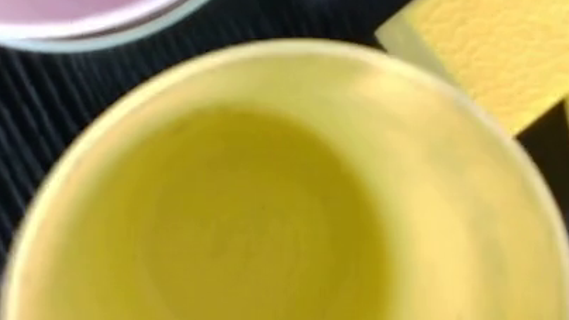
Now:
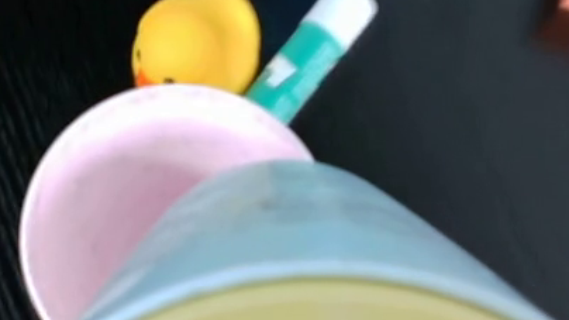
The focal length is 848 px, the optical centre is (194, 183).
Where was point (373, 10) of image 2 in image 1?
out of view
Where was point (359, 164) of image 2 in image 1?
out of view
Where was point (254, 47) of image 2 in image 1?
out of view
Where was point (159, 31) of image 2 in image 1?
out of view
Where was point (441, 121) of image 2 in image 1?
out of view
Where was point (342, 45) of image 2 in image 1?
out of view
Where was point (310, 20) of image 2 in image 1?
out of view
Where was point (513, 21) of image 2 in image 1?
out of view
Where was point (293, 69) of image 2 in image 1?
out of view
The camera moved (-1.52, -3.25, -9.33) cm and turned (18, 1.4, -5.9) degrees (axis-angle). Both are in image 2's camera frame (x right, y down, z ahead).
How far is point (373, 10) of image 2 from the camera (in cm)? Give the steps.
Same point in image 1: out of view, so can't triangulate
Estimated depth ≈ 32.7 cm
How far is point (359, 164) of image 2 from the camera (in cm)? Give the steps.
Same point in image 1: out of view, so can't triangulate
Estimated depth ≈ 32.5 cm
